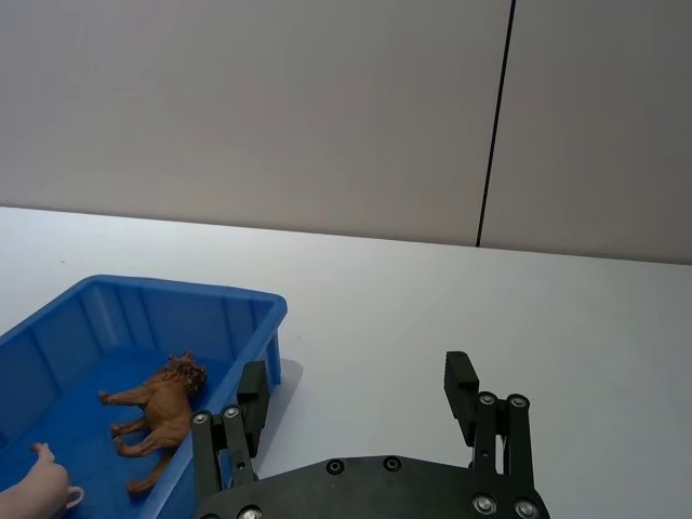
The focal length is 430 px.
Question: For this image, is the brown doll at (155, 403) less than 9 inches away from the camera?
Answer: no

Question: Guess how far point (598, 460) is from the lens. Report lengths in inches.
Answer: 11.1 inches

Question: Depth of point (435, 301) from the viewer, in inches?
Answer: 17.5 inches

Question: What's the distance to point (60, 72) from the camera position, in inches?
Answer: 22.1 inches

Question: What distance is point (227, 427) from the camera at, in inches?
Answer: 5.7 inches

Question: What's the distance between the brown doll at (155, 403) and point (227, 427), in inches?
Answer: 6.9 inches

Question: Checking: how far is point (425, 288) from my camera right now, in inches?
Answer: 18.3 inches

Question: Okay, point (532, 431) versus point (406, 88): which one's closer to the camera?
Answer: point (532, 431)

